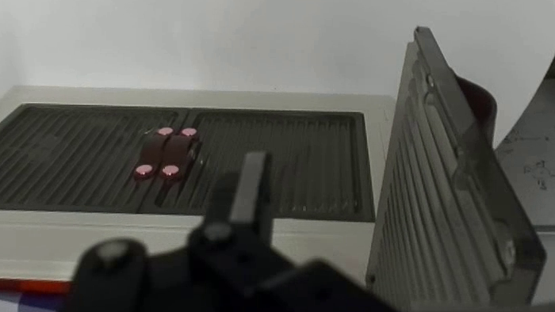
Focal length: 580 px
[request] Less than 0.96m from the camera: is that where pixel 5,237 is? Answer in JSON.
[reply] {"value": true}
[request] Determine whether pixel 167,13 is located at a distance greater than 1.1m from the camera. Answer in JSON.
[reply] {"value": false}
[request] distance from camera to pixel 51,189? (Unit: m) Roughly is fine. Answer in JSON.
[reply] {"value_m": 0.53}
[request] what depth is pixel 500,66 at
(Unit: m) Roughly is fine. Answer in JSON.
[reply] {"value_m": 0.66}
